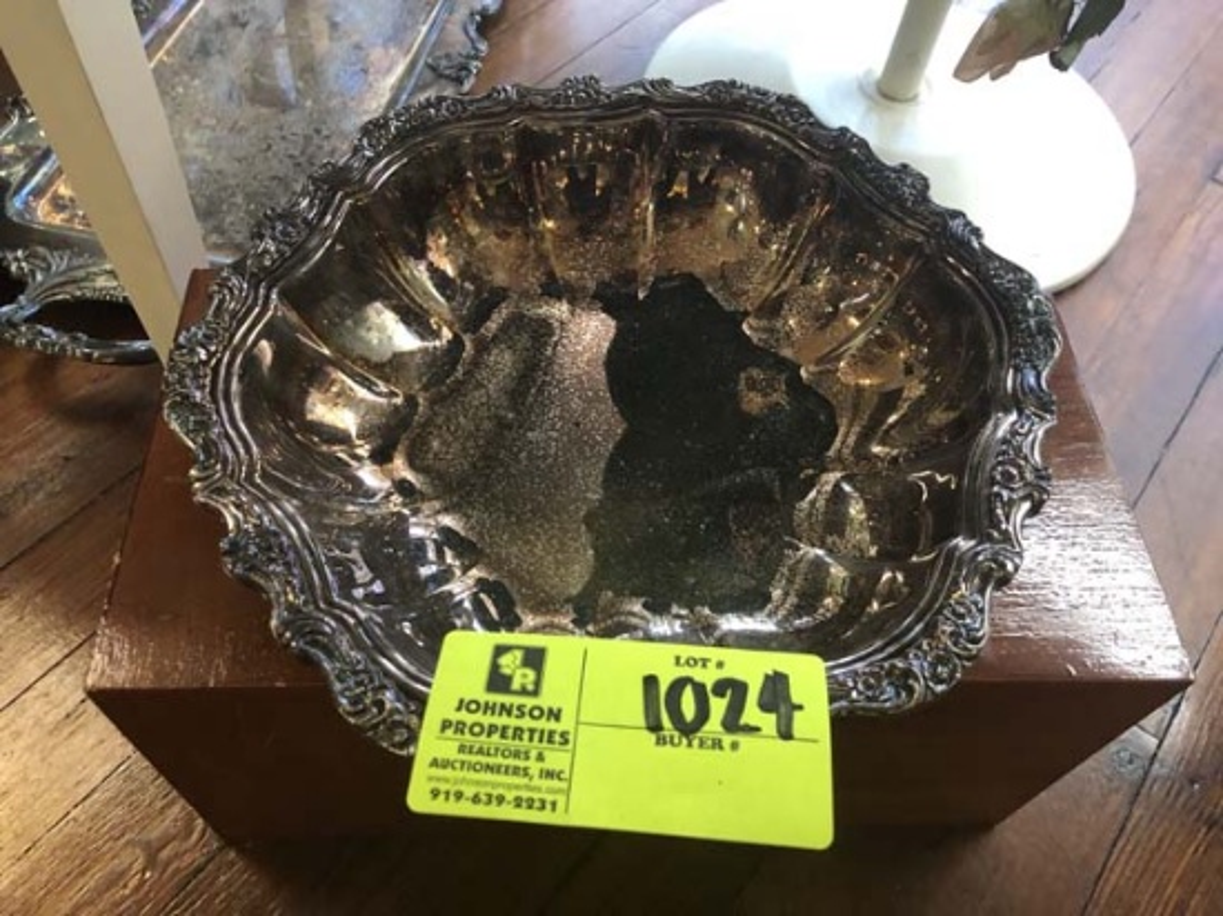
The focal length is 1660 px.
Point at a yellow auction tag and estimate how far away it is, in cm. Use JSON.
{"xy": [630, 739], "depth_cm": 39.7}
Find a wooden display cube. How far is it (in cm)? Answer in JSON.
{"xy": [888, 763], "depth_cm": 53.1}
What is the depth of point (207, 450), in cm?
44.5
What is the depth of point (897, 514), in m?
0.48
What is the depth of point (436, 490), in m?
0.50
